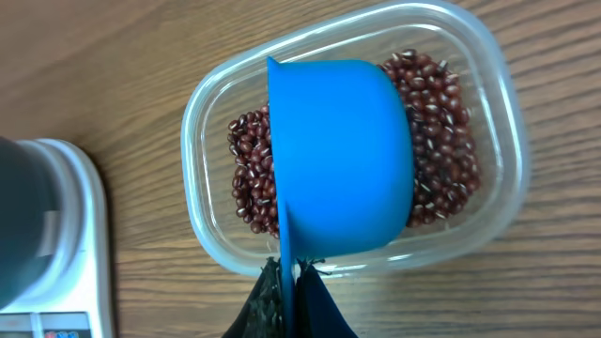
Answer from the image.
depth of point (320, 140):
9 centimetres
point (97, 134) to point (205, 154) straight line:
19 centimetres
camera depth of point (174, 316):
25 centimetres
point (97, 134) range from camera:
30 centimetres
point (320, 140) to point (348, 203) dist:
2 centimetres
